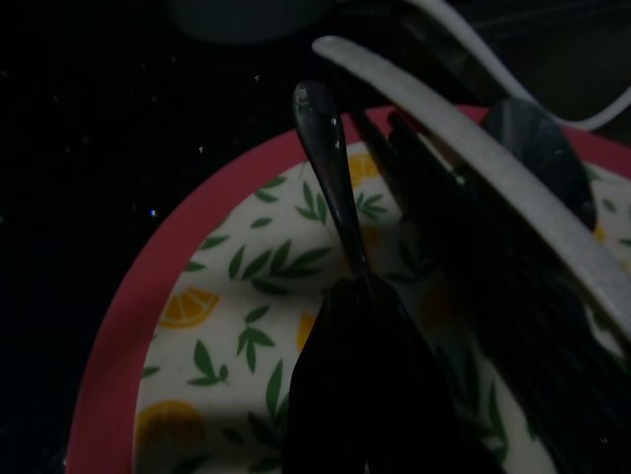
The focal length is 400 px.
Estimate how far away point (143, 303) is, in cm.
12.5
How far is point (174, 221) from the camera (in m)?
0.140
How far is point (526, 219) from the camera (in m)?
0.132
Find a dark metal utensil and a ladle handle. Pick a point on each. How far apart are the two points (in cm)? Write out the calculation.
Dark metal utensil: at (329, 168), depth ≈ 14.7 cm
Ladle handle: at (472, 148), depth ≈ 14.4 cm
Gap in the image plane ≈ 5.2 cm
Depth gap = 14.7 − 14.4 = 0.3 cm
Distance = √(gap in the image plane² + depth gap²) = √(5.2² + 0.3²) = 5.2 cm
